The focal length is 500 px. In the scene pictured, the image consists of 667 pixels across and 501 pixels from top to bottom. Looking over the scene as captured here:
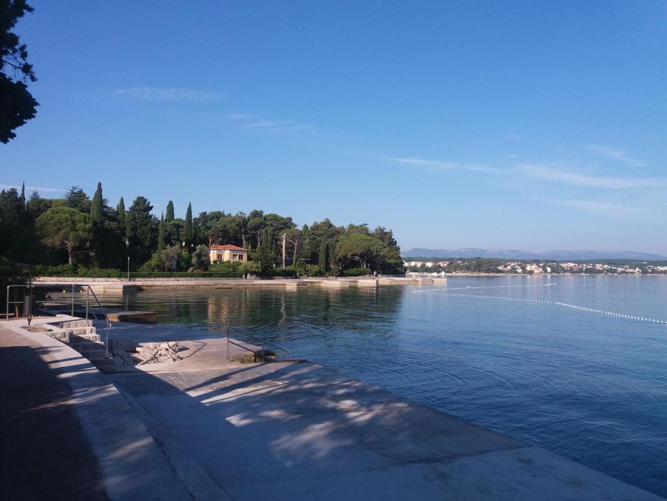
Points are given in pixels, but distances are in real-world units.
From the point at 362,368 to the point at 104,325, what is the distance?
10115mm

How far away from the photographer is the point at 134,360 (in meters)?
13.6

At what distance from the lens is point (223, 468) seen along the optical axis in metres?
6.56

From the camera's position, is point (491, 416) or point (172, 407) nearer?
point (172, 407)

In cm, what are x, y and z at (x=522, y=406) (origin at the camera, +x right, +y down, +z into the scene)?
(503, 414, 1322)

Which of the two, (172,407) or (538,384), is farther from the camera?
(538,384)

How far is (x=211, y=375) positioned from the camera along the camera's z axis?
1216cm

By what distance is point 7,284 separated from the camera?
19.1 meters

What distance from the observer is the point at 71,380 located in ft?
26.8

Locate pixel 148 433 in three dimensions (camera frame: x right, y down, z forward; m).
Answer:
(-2.08, 2.06, 5.59)

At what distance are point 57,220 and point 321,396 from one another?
5741 cm

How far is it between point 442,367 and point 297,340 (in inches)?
321

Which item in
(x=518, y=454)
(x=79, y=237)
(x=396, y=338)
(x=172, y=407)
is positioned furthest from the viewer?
(x=79, y=237)

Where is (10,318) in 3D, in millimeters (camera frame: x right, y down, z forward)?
(-11250, 2348, 17281)

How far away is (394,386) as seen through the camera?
1483 cm

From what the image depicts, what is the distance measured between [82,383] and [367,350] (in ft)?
48.0

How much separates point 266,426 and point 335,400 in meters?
2.45

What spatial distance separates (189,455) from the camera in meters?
5.94

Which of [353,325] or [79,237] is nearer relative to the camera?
[353,325]

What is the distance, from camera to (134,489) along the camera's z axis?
13.7ft

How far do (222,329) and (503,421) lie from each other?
18170mm

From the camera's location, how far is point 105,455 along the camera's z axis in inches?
196

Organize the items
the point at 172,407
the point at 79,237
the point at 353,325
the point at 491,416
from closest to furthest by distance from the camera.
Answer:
the point at 172,407 < the point at 491,416 < the point at 353,325 < the point at 79,237
